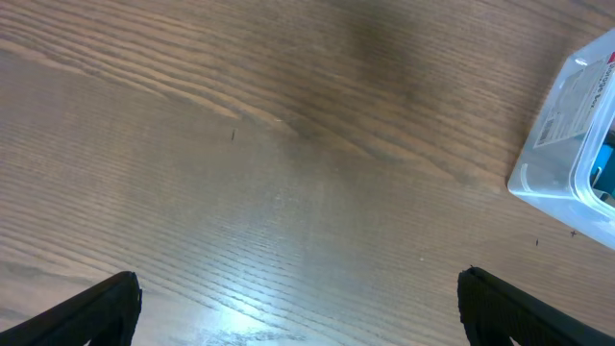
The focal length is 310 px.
tool tip to the container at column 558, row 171: 24.9 centimetres
